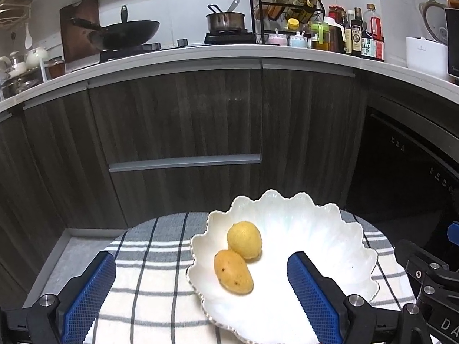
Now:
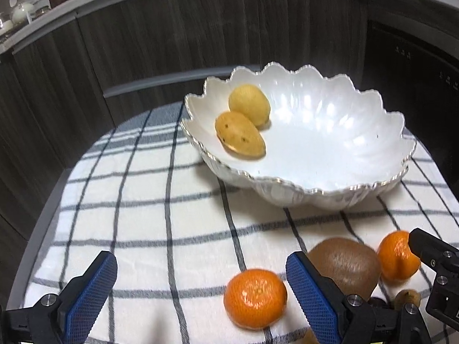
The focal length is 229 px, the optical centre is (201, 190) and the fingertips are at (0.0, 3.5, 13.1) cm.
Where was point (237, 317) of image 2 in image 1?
out of view
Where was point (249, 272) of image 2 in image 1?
out of view
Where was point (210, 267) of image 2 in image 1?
out of view
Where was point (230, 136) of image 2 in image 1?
[225, 279]
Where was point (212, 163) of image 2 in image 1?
[207, 307]
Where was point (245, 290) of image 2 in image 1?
out of view
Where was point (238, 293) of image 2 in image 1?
out of view
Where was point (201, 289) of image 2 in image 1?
out of view
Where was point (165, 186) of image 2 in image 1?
[170, 311]
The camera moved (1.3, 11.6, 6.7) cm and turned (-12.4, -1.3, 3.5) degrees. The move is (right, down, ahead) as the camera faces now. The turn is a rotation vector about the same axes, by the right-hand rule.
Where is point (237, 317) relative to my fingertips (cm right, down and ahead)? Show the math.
In image 1: out of view, so can't triangulate
Depth by eye: about 13.7 cm
Right of the camera: about 2.4 cm
Down from the camera: about 8.6 cm
From the fingertips = (right, down, depth) - fingertips = (2.4, 8.6, 13.7) - (0.0, 3.5, 13.1) = (2.4, 5.1, 0.6) cm
Between the fingers? no
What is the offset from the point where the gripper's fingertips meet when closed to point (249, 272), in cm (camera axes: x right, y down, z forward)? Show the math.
In image 1: out of view, so can't triangulate
Depth by eye: about 15.2 cm
Right of the camera: about 3.4 cm
Down from the camera: about 5.8 cm
From the fingertips = (right, down, depth) - fingertips = (3.4, 5.8, 15.2) - (0.0, 3.5, 13.1) = (3.4, 2.3, 2.1) cm
Between the fingers? no
